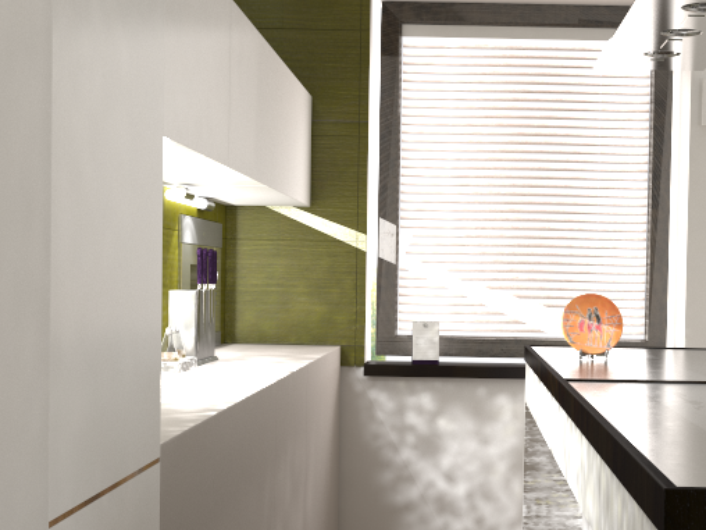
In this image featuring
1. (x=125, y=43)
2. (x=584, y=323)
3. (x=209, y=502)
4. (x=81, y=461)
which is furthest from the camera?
(x=584, y=323)

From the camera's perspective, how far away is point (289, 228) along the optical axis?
493cm

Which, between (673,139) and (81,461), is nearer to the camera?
(81,461)

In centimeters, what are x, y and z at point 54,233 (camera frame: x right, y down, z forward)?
(-34, -4, 146)

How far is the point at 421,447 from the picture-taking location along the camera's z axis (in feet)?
16.0

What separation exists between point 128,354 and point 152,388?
0.15 meters

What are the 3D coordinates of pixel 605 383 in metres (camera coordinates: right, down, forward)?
(0.56, 0.26, 2.71)

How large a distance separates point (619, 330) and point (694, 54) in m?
0.81

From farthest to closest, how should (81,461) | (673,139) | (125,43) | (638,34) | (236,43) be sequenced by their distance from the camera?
1. (673,139)
2. (236,43)
3. (638,34)
4. (125,43)
5. (81,461)

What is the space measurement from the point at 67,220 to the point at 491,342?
12.0 feet

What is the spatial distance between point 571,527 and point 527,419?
16.1 inches

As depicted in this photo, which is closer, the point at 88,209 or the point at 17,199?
the point at 17,199

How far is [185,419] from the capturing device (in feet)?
7.63

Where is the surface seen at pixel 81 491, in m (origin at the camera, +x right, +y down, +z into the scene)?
(-0.34, 0.28, 1.56)

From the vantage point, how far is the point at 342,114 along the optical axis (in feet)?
16.1

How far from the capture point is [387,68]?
5.06 meters

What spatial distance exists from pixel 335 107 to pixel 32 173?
11.8 ft

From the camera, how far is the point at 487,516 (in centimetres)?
485

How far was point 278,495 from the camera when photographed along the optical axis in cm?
326

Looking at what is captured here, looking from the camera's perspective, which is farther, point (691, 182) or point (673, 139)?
point (673, 139)

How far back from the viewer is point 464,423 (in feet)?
16.0

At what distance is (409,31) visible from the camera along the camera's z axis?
5078 millimetres

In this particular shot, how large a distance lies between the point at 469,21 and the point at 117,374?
142 inches
